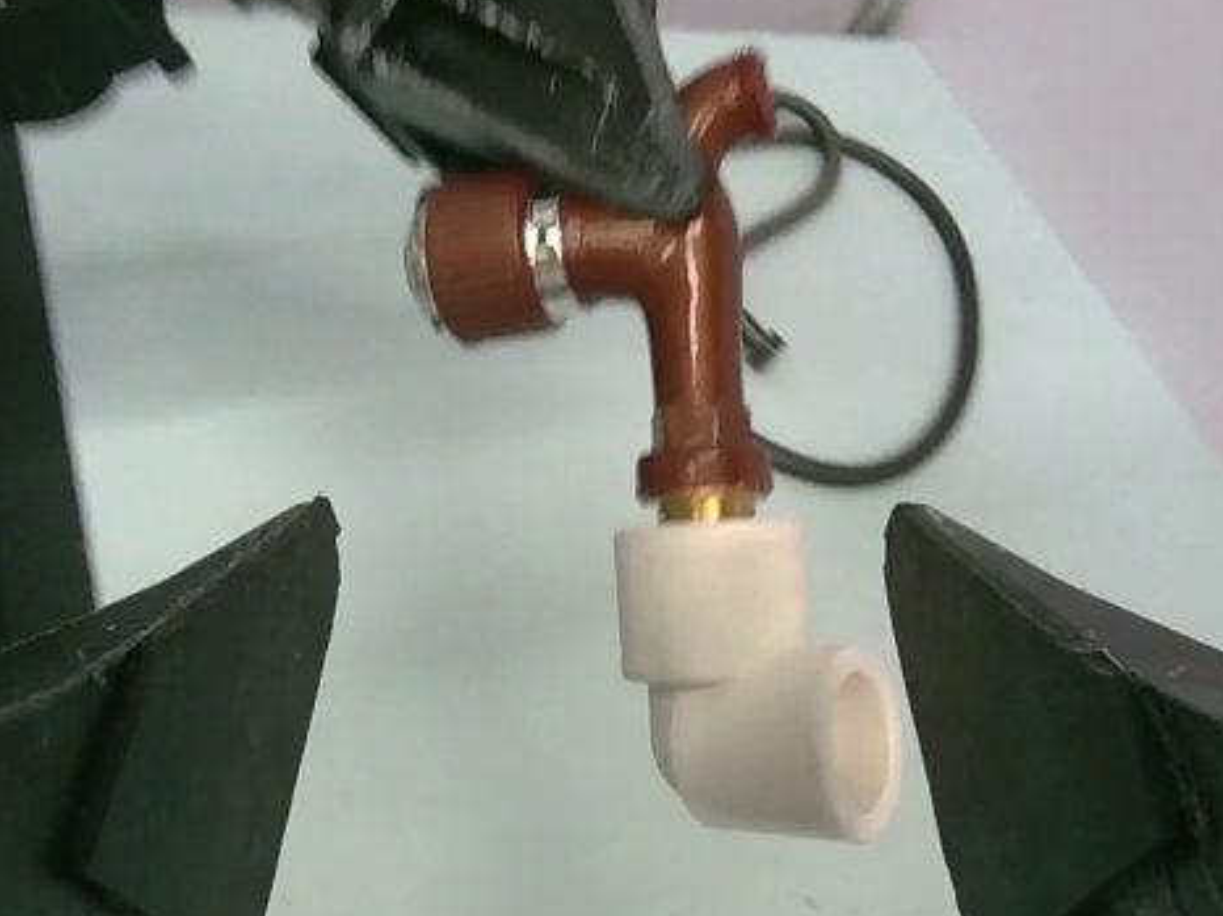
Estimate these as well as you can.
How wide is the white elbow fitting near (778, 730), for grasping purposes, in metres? 0.042 m.
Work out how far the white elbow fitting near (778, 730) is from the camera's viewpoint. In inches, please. 6.8 in.
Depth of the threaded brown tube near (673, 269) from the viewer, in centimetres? 20.8 cm.
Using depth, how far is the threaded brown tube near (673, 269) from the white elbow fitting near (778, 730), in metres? 0.091 m.
